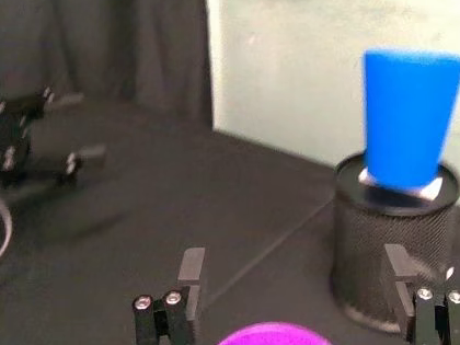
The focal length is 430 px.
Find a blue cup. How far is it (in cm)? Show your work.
Position in the image: (412, 87)
Edges: (366, 119), (449, 119)
Apparent size = 449 − 366 = 83 px
Actual size ≈ 4.9 cm
Distance from the camera = focal length × actual size / apparent size = 430 × 4.9 / 83 = 25.4 cm
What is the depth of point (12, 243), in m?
0.395
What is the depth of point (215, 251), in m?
0.380
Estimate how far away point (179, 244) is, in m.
0.390
